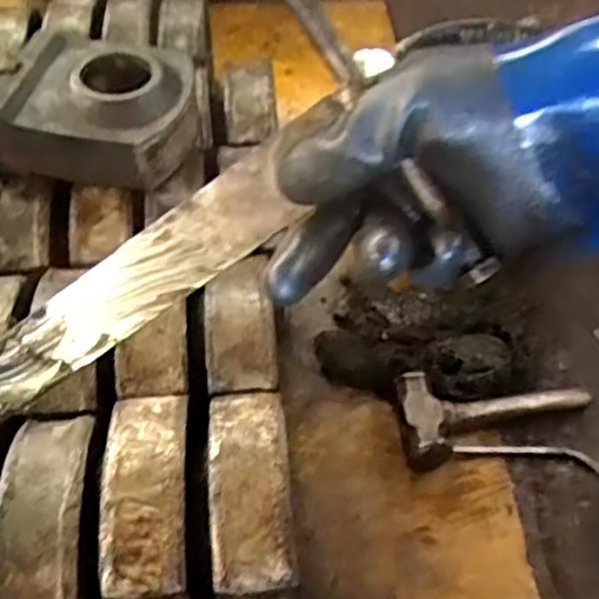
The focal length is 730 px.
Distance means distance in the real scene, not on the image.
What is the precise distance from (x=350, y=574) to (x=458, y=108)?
1.750 feet

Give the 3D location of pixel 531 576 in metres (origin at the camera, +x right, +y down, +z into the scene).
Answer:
(0.220, 0.262, 0.680)

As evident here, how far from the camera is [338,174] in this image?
281 mm

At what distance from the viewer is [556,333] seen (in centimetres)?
89.0

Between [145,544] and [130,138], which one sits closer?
[145,544]

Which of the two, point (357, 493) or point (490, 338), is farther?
point (490, 338)

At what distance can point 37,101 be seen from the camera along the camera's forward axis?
29.03 inches

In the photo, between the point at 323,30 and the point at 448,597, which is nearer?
the point at 323,30

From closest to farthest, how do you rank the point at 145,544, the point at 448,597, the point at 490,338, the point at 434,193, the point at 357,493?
the point at 434,193 → the point at 145,544 → the point at 448,597 → the point at 357,493 → the point at 490,338

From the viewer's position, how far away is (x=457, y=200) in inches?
11.41

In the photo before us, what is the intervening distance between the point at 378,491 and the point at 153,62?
50.8 cm

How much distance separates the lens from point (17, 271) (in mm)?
710

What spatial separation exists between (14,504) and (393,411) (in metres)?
0.415

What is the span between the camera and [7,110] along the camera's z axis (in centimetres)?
71.7

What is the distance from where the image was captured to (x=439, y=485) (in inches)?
29.21

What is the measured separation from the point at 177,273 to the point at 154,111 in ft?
1.427

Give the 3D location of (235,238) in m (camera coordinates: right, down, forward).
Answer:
(-0.028, -0.027, 0.321)

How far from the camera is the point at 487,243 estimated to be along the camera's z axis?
295 mm

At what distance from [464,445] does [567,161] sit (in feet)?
1.824

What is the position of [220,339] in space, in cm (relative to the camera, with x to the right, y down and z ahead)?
(-6.8, 3.5, 62.9)

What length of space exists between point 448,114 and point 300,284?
84 mm

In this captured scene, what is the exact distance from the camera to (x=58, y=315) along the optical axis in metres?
0.350

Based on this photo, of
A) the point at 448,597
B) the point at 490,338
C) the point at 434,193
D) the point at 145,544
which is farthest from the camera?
the point at 490,338
